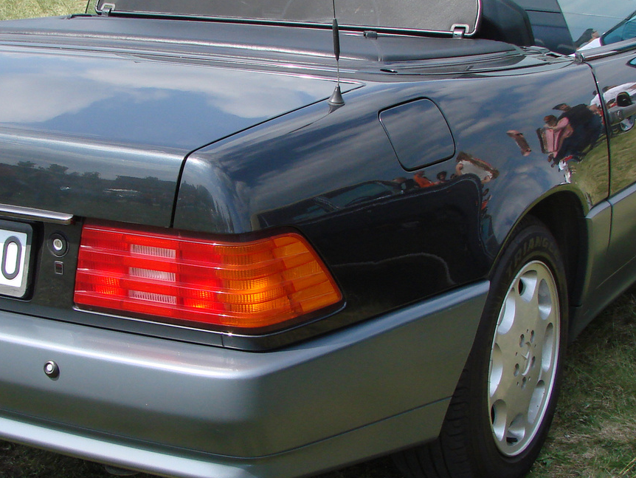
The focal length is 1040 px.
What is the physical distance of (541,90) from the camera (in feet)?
8.61

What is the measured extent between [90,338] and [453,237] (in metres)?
0.78

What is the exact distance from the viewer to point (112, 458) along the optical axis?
6.46 ft

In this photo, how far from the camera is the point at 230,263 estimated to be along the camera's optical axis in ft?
6.04

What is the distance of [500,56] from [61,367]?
1463 mm

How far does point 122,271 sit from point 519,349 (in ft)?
3.57

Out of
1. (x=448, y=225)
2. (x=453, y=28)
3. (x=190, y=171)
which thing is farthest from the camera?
(x=453, y=28)

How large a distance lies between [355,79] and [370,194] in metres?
0.39

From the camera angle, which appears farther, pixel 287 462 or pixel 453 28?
pixel 453 28

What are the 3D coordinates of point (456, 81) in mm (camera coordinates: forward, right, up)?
(2410, 314, 359)

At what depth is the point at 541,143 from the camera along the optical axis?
2.53m

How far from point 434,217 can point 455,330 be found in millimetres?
250

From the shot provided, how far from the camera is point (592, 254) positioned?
2.84 meters

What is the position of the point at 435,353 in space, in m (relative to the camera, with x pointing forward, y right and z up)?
(2.18, 0.24, -0.24)

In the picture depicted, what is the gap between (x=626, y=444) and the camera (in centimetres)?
287

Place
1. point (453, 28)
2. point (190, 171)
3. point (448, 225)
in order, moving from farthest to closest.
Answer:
point (453, 28) → point (448, 225) → point (190, 171)

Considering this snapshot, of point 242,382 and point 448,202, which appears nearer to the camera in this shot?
point 242,382

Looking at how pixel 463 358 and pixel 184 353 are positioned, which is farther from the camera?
pixel 463 358

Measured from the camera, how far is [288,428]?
1.91 m

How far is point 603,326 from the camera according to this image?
3.65 meters

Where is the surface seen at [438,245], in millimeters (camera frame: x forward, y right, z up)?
(2162, 247, -14)

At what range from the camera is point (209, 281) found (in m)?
1.85

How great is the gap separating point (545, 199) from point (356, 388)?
32.9 inches
